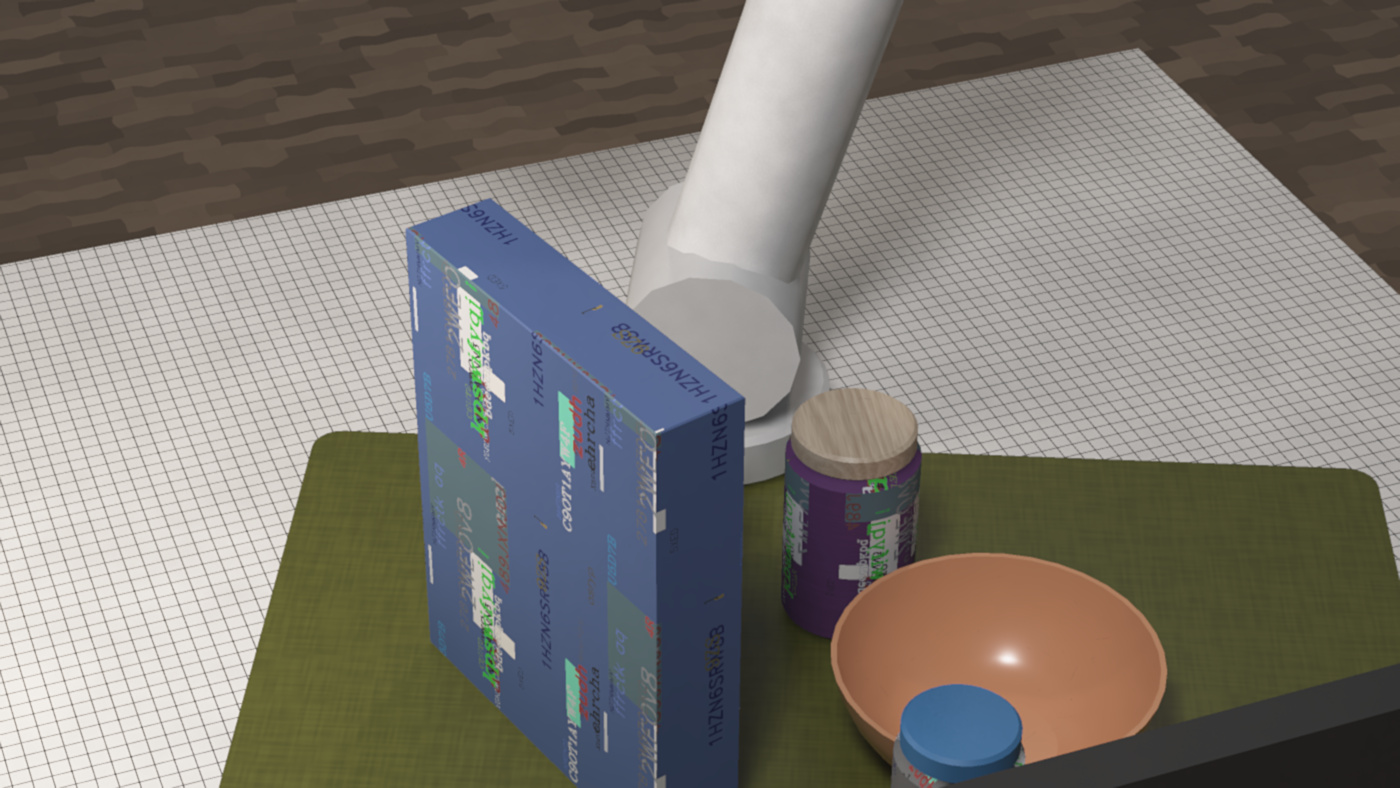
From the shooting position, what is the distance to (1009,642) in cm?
157.4

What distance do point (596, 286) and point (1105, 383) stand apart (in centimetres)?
50.9

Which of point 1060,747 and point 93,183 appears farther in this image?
point 93,183

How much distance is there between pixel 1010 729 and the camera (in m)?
1.368

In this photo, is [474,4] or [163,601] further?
[474,4]

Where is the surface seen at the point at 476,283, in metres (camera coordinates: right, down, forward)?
(-0.108, -0.053, 1.406)

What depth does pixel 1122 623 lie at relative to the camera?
60.58 inches

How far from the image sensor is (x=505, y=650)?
152.3cm

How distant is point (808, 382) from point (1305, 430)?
0.306 metres

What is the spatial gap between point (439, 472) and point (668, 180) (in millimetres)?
538

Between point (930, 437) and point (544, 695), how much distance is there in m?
0.365

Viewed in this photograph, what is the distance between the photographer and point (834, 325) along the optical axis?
1861 mm

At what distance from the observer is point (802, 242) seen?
166.5 cm

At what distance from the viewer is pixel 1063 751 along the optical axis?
152.7cm

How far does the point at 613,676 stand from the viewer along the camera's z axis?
1428 millimetres

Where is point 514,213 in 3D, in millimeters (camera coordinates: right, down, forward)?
(-126, -122, 1969)

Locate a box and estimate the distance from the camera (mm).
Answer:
(576, 508), 1397 mm

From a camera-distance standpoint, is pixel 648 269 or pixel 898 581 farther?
pixel 648 269
